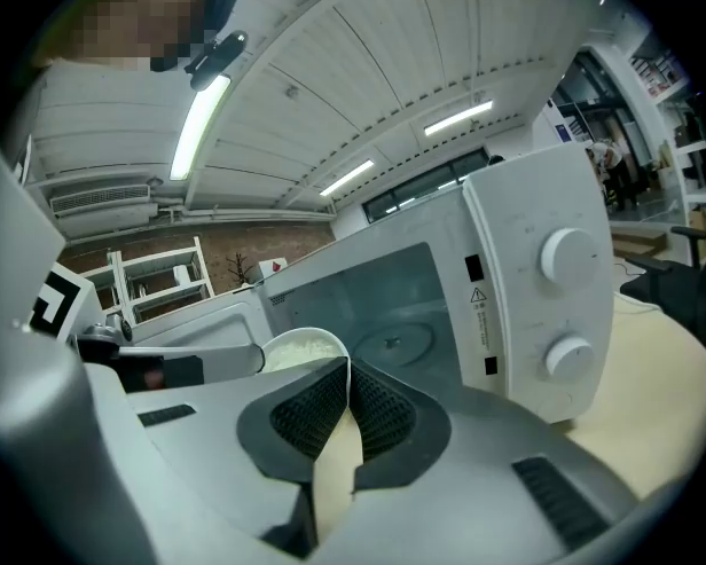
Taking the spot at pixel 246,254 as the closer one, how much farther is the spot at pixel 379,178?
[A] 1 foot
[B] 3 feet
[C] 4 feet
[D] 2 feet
[C]
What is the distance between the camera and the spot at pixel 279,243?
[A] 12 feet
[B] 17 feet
[A]
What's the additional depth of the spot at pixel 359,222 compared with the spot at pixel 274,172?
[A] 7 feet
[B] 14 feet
[A]
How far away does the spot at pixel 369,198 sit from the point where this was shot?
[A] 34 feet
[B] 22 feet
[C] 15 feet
[C]
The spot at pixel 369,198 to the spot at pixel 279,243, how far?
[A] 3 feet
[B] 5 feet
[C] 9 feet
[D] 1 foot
[C]
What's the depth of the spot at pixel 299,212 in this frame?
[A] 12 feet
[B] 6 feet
[A]
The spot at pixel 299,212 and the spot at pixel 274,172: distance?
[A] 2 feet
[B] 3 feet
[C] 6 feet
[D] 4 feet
[D]
